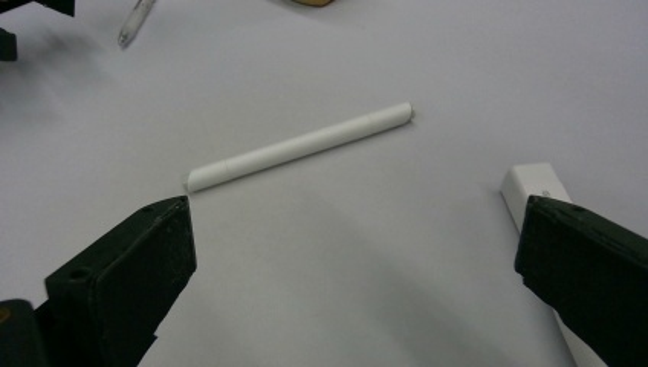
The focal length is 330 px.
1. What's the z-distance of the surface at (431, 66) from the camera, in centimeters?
24.2 cm
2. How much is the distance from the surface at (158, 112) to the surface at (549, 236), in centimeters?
25.8 cm
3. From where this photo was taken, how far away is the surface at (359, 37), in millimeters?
275 mm
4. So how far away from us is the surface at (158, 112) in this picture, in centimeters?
25.1 cm
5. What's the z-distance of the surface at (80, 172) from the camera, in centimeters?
22.4 cm
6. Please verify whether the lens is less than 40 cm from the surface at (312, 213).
yes
